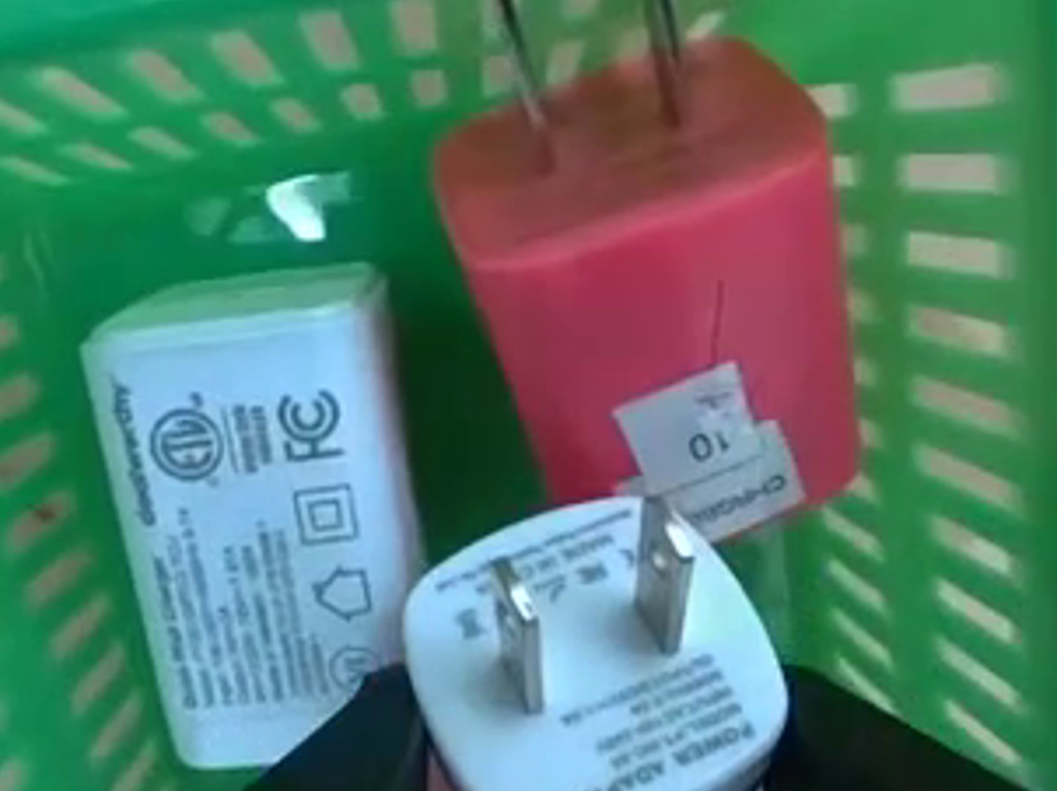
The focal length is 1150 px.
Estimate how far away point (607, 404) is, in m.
0.098
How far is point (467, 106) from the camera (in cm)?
12.1
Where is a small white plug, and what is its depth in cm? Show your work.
Location: (582, 631)
Edges: (436, 739), (757, 619)
Apparent size = √((757 − 436)² + (739 − 619)²) = 343 px
Real size ≈ 2.9 cm
Distance = focal length × real size / apparent size = 1150 × 2.9 / 343 = 9.7 cm
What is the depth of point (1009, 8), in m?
0.083
